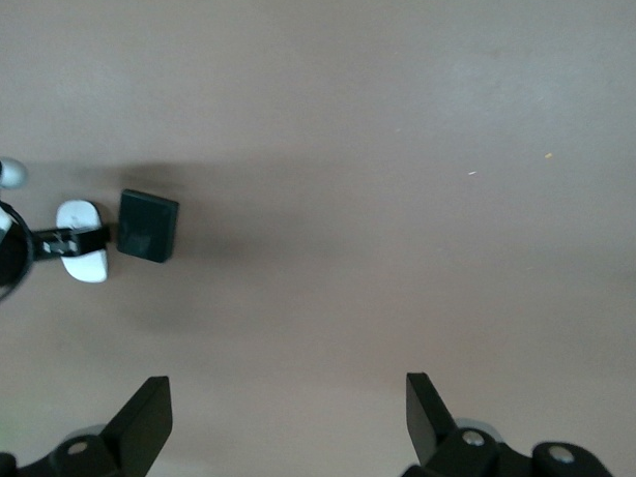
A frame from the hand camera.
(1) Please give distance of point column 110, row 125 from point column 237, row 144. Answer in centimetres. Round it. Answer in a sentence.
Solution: The 3D distance between point column 110, row 125 and point column 237, row 144 comes to 16 centimetres.
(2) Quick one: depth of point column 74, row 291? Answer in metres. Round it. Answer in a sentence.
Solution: From where the picture was taken, point column 74, row 291 is about 0.56 metres away.
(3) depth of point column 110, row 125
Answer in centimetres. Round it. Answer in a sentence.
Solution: Point column 110, row 125 sits 49 centimetres from the camera.
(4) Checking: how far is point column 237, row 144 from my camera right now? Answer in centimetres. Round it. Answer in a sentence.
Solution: The camera sees point column 237, row 144 at a depth of 48 centimetres.
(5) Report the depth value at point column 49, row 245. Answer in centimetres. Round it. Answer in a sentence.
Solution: Point column 49, row 245 lies at roughly 45 centimetres from the camera.
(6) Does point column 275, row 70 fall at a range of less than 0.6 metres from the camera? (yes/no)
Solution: yes
